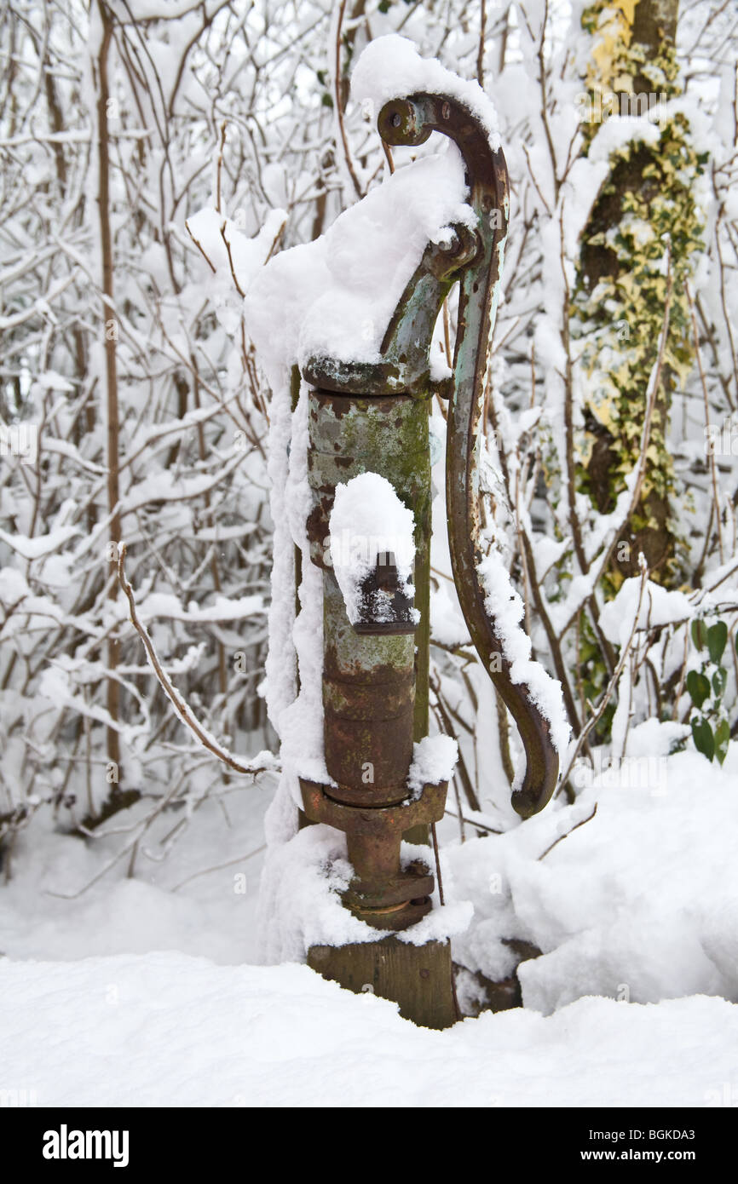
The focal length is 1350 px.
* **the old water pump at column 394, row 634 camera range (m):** 1.622
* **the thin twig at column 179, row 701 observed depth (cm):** 194.5
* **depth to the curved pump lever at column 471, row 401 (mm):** 1653
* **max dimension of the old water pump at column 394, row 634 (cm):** 112.5
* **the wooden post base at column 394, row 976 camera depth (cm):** 180.4
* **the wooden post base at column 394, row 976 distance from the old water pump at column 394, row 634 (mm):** 497
